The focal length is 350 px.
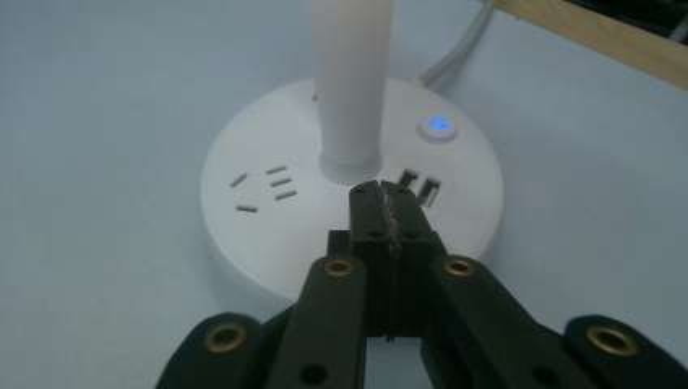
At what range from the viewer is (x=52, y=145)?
0.184 metres

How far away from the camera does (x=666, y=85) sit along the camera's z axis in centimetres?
20.9

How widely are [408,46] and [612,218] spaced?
156 mm

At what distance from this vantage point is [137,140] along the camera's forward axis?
18.5 centimetres

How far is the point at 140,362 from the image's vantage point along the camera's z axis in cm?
12.2

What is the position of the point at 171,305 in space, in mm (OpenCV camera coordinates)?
(-65, 42, 134)

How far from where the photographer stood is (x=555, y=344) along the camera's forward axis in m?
0.051

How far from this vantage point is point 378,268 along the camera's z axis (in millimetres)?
78

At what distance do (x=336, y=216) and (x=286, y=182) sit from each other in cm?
2.4

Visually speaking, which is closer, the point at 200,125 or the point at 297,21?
the point at 200,125

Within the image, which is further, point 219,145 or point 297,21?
point 297,21

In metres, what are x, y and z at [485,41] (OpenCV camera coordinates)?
(0.097, -0.105, 0.238)

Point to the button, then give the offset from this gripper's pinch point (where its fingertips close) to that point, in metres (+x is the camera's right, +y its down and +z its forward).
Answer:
(438, 127), offset (0.030, -0.036, 0.031)

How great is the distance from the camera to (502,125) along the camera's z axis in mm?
189

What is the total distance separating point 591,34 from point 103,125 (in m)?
0.355

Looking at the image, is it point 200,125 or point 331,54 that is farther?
point 200,125

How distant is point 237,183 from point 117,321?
0.068m

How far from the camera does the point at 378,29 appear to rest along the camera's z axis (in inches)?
3.42
